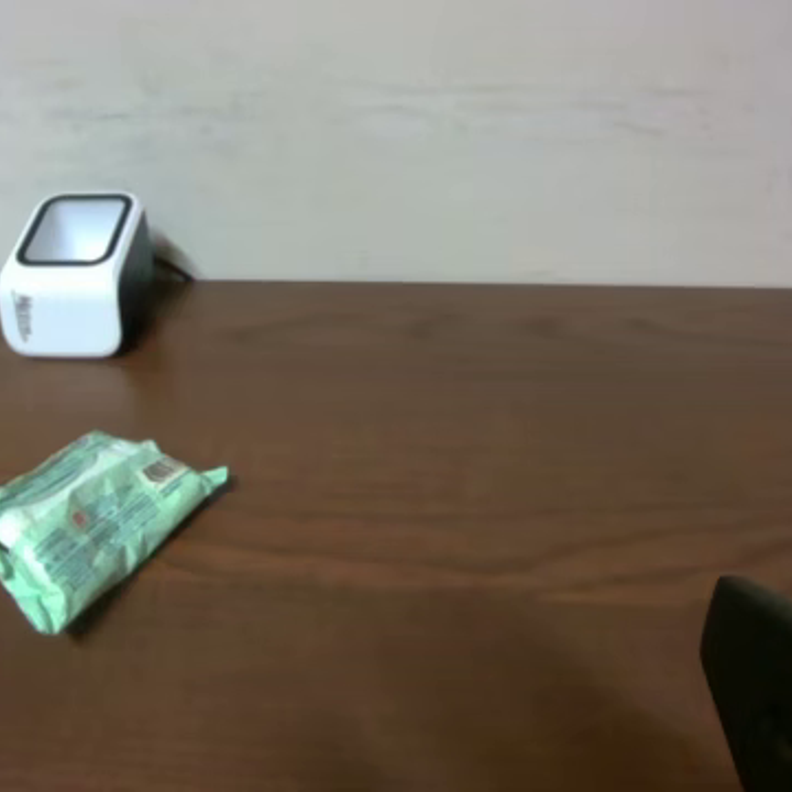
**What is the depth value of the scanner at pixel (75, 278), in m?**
About 0.479 m.

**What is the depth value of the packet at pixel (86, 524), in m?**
About 0.311 m.

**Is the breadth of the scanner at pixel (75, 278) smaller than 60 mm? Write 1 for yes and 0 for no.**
0

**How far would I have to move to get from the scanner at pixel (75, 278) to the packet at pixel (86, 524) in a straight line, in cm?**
About 22.4 cm.

